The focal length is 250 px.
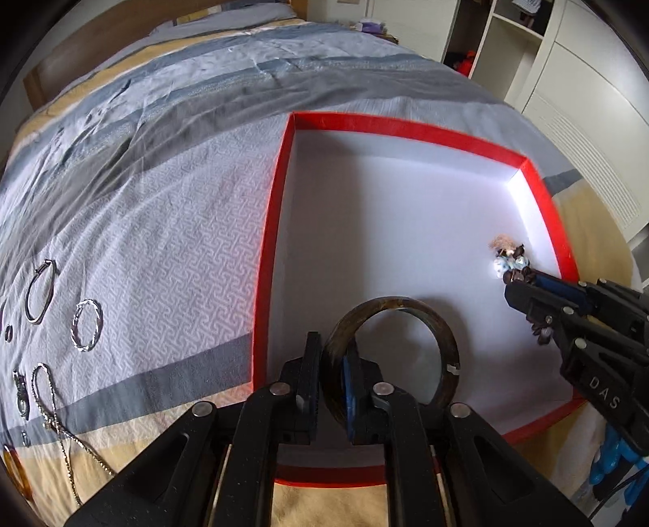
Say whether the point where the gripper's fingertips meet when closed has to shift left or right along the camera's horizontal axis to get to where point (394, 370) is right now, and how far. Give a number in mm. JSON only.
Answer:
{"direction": "right", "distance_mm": 34}

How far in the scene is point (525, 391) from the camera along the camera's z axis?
11.7 centimetres

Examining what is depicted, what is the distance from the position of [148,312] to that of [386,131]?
0.201 meters

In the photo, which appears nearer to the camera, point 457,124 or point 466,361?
point 466,361

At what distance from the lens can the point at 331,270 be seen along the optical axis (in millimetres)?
141

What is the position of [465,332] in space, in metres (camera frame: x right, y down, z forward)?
(0.082, 0.034, 0.133)

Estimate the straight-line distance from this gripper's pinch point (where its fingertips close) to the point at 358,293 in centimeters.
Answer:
3.1

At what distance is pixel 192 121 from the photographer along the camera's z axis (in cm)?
21.5

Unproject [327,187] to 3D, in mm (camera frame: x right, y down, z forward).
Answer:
(-1, -62, 165)

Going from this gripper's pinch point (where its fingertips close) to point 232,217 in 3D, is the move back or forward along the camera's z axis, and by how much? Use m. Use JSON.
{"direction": "forward", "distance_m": 0.025}

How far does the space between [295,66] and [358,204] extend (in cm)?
34.7

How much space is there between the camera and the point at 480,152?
0.162m

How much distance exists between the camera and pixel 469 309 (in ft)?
0.453

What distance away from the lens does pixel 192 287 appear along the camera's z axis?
13.3 centimetres

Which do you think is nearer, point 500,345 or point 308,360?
point 308,360

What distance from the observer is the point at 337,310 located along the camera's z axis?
0.132m

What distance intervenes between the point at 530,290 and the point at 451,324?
0.181ft

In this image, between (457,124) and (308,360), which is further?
(457,124)

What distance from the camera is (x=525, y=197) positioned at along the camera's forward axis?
0.165 meters

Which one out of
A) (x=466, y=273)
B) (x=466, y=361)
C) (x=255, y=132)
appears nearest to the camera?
(x=466, y=361)

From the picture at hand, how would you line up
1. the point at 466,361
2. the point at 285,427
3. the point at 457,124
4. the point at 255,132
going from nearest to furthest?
the point at 285,427 < the point at 466,361 < the point at 255,132 < the point at 457,124

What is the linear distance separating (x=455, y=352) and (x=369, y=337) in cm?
4.8

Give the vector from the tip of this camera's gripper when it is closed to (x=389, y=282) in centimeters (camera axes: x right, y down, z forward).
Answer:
(3.4, -3.2, 1.1)

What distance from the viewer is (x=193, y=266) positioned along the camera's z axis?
0.138 meters

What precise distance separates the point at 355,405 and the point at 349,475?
3.9 cm

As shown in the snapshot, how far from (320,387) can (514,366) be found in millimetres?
126

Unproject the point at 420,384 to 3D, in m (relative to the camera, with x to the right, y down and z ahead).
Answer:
(0.048, 0.057, 0.117)
